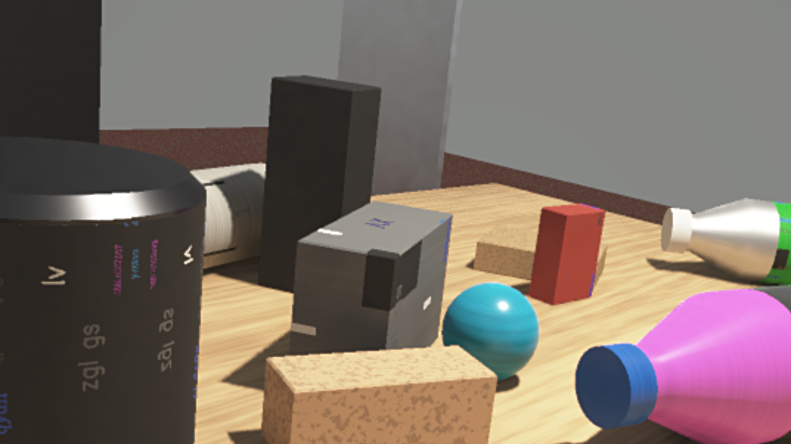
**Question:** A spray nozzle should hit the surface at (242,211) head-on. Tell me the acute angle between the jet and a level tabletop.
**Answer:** 19 deg

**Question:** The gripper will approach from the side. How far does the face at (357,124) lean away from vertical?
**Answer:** 0 deg

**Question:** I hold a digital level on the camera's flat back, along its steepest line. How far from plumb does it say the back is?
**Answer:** 13 deg

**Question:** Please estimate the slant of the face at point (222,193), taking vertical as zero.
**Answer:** 45 deg

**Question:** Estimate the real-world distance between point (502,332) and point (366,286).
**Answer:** 2.6 inches

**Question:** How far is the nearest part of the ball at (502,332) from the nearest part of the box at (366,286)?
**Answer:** 0.4 inches

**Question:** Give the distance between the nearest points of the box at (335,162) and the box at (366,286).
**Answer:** 1.3 inches

